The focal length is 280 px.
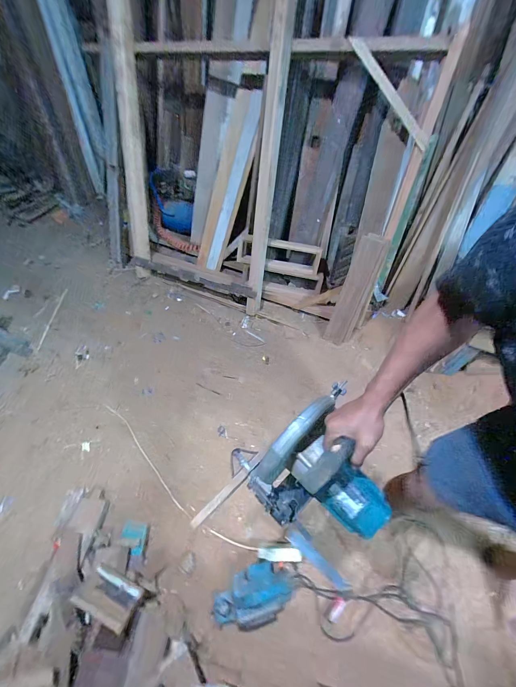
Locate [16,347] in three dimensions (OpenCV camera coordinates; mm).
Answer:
(-1478, 23, 1739)

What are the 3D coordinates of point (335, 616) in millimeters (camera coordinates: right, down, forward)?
(265, 931, 968)

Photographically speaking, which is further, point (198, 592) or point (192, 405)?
point (192, 405)

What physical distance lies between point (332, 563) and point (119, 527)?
0.819 m

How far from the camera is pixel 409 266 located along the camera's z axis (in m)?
1.688

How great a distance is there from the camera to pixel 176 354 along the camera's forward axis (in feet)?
5.665

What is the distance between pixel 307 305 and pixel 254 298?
1.125 ft

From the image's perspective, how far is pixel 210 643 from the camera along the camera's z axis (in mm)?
927

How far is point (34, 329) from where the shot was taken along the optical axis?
1.860 meters

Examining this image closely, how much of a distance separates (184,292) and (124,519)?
1.382 m

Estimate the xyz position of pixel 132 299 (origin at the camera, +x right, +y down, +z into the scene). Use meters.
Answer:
(-0.913, -0.324, 2.064)

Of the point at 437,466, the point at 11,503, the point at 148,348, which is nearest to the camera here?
the point at 437,466

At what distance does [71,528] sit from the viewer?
1.141 metres

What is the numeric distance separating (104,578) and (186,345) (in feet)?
3.670

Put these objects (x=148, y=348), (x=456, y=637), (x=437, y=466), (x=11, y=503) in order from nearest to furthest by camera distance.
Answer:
(x=437, y=466) < (x=456, y=637) < (x=11, y=503) < (x=148, y=348)

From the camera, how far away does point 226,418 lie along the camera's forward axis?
1476mm

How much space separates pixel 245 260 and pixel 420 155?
3.446ft

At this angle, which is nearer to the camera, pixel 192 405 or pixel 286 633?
pixel 286 633

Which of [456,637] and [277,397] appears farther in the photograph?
[277,397]

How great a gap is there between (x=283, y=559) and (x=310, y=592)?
5.10 inches

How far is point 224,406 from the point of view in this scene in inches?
59.58

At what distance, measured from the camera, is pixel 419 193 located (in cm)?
139.3

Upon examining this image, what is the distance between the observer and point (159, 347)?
175.5cm
